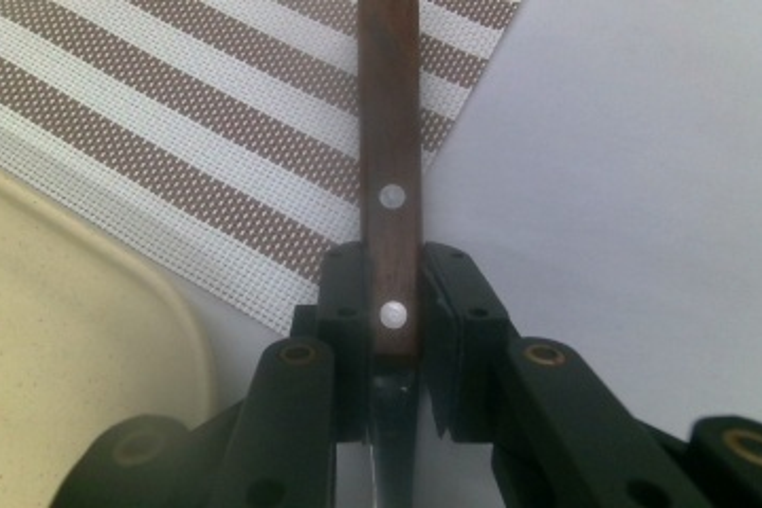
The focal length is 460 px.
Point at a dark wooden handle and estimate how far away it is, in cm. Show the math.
Position in the image: (392, 85)
Endpoints: (362, 181), (419, 180)
Size in the image = sqrt((419 - 362)^2 + (181 - 180)^2) = 57 px
Physical size ≈ 1.1 cm
Depth = focal length * physical size / size in the image = 460 * 1.1 / 57 = 8.9 cm
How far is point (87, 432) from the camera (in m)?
0.098
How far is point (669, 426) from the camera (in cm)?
10.0
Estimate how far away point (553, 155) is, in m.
0.119
